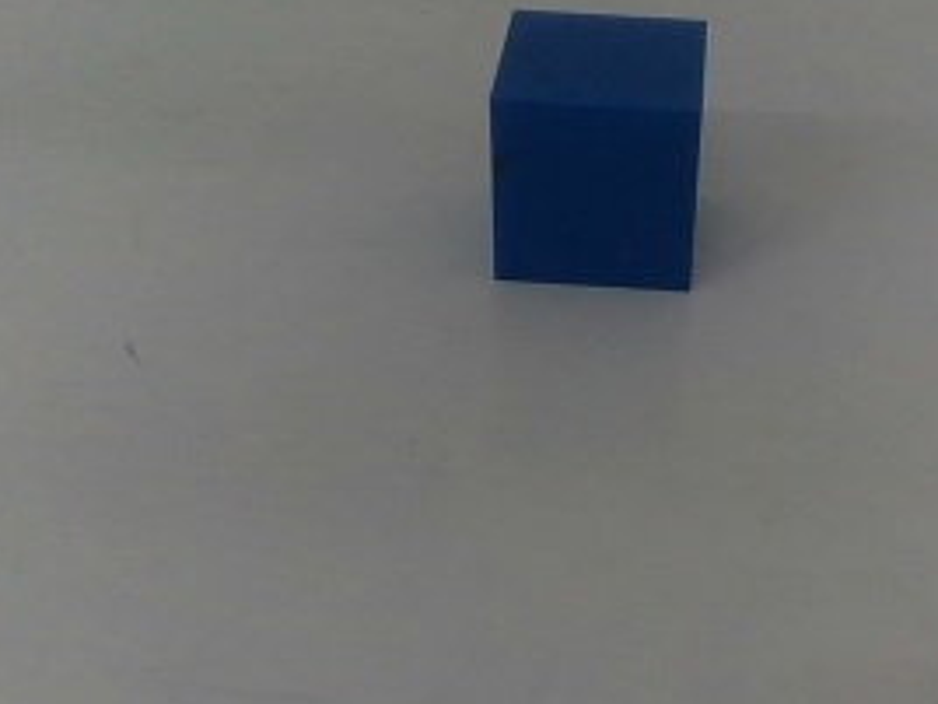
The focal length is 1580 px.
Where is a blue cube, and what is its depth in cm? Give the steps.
Position in the image: (603, 148)
Edge pixels: (587, 286), (602, 16)
Span in pixels = sqrt((602 - 587)**2 + (286 - 16)**2) = 270 px
True span ~ 7.2 cm
Distance = focal length * true span / span in pixels = 1580 * 7.2 / 270 = 42.1 cm
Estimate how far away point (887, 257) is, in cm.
43.6
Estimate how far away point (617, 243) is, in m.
0.40
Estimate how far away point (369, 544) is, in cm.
33.7
